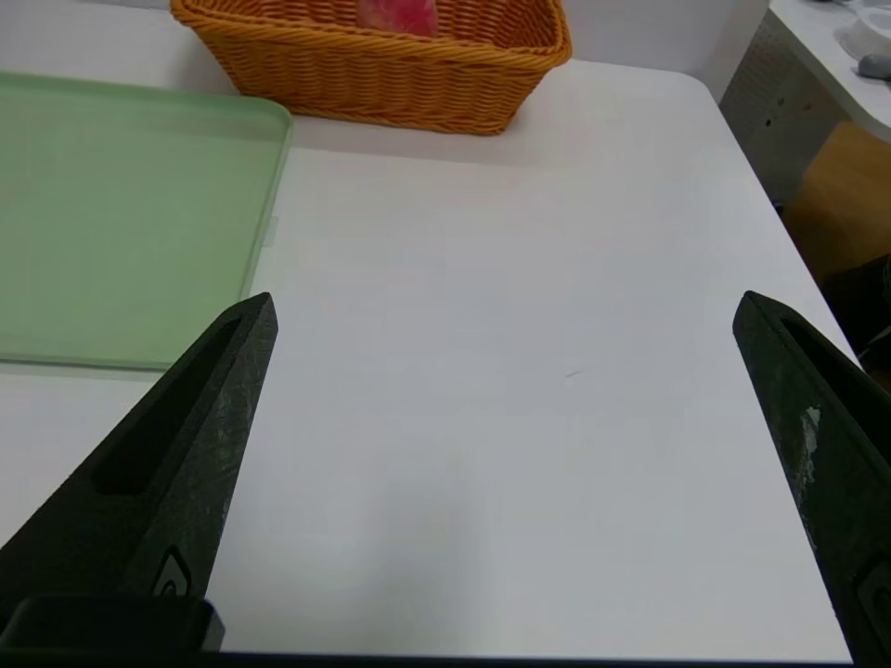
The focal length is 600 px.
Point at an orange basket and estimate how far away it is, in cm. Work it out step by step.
Pixel: (382, 74)
Endpoints: (222, 68), (554, 68)
Size in the image = 554 - 222 = 332 px
True size: about 25.3 cm
Depth = focal length * true size / size in the image = 600 * 25.3 / 332 = 45.7 cm
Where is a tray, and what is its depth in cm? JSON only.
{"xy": [37, 205], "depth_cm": 39.3}
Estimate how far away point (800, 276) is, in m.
0.452
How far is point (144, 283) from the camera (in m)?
0.364
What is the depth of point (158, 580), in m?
0.070
